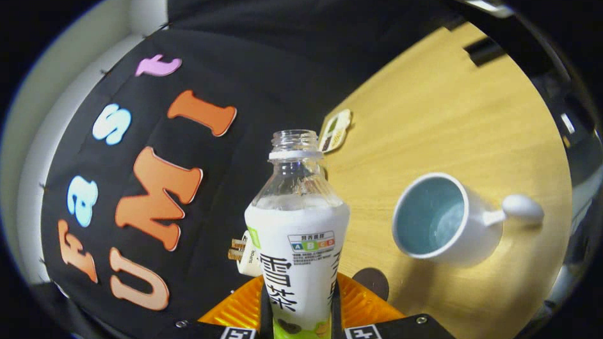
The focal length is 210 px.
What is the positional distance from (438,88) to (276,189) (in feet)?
1.440

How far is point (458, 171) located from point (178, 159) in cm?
80.4

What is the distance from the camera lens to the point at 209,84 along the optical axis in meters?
0.821

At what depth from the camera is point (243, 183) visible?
734 mm

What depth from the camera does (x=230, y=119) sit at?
799mm

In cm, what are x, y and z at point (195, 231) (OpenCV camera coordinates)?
(-36.5, 23.5, 62.6)

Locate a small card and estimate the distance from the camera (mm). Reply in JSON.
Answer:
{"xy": [335, 130], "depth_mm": 702}

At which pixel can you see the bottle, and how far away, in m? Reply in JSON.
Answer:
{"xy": [299, 256], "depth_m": 0.085}

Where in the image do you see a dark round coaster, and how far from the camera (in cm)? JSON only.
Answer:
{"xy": [372, 282], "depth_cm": 26.8}

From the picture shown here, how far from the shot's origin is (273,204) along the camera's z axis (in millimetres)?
90

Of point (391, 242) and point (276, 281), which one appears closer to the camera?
point (276, 281)

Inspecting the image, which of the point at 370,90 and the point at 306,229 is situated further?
the point at 370,90

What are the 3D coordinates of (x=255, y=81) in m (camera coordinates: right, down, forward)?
(-0.214, -0.484, 0.902)

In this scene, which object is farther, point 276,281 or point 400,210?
point 400,210

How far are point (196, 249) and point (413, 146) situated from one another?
724 millimetres

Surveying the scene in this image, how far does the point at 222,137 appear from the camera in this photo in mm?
762

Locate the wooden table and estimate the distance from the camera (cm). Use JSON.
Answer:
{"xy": [450, 116], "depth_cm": 29.2}

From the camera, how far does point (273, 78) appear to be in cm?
93.8

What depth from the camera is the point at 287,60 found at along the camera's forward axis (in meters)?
1.014

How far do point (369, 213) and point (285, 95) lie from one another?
2.515ft

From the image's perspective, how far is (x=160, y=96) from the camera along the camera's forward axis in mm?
728

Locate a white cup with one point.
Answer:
(443, 221)
